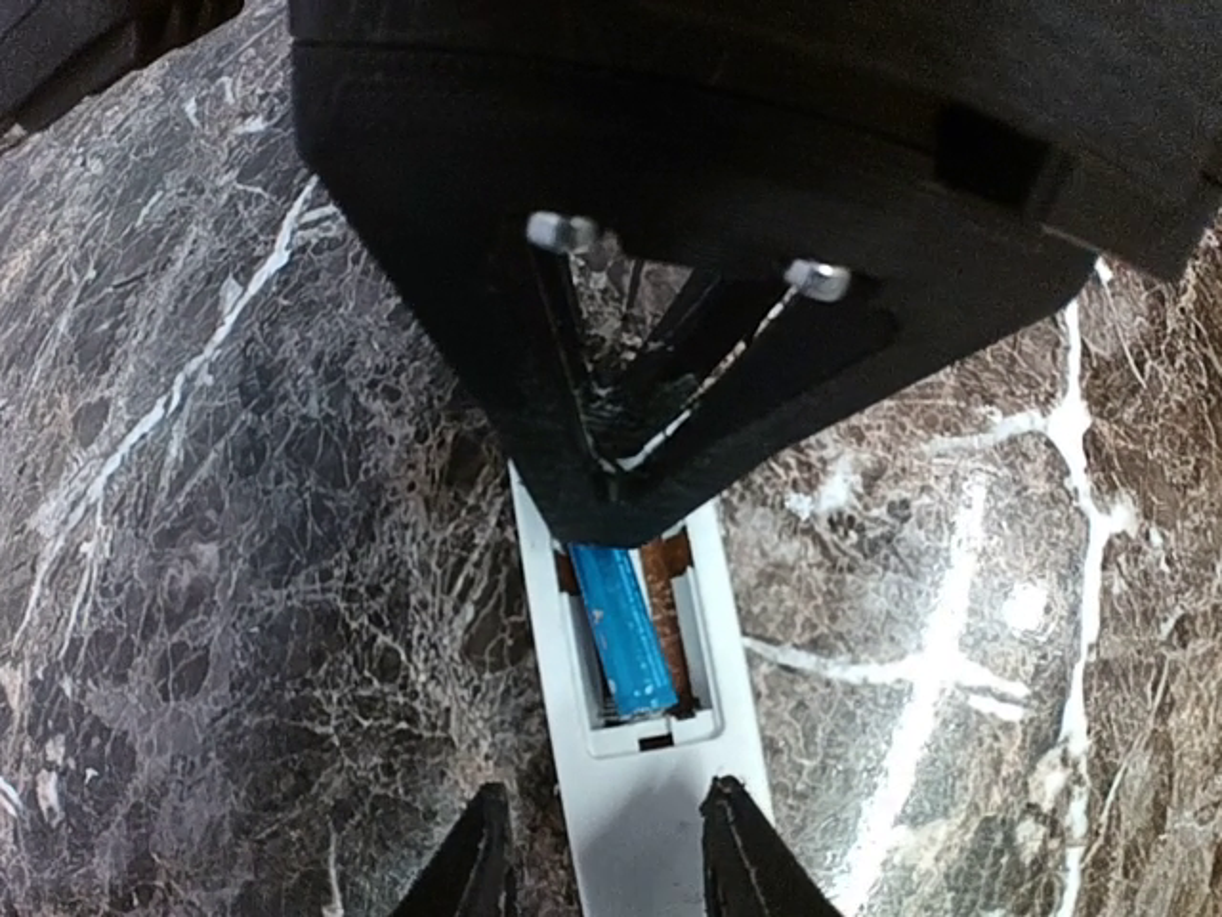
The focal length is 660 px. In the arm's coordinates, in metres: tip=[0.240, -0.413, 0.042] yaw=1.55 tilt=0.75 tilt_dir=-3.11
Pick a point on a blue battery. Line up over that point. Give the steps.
Blue battery: at (625, 639)
Where the gripper would land: (613, 799)
Gap right in the picture: about 0.002 m
Gap up in the picture: about 0.028 m
Picture right, in the arm's axes = (cos(yaw), sin(yaw)) = (cos(1.55), sin(1.55)) = (0.021, 1.000)
Picture up, in the arm's axes = (-sin(yaw), cos(yaw)) = (-1.000, 0.021)
Move = gap right * picture right + gap up * picture up = 0.002 * (0.021, 1.000) + 0.028 * (-1.000, 0.021) = (-0.028, 0.003) m
Target = tip + move = (0.240, -0.413) + (-0.028, 0.003) = (0.212, -0.410) m
Length of the move = sqrt((-0.028)^2 + 0.003^2) = 0.028 m
Lined up already (within 0.02 m)? 0.028 >= 0.02, so no
